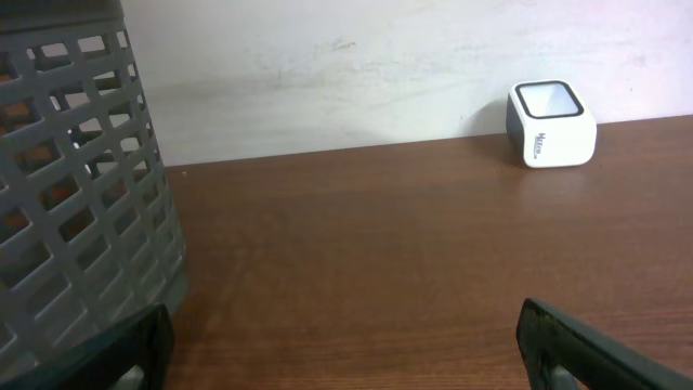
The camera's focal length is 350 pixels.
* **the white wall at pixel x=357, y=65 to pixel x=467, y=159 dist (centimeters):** 22.7
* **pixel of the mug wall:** Not visible.
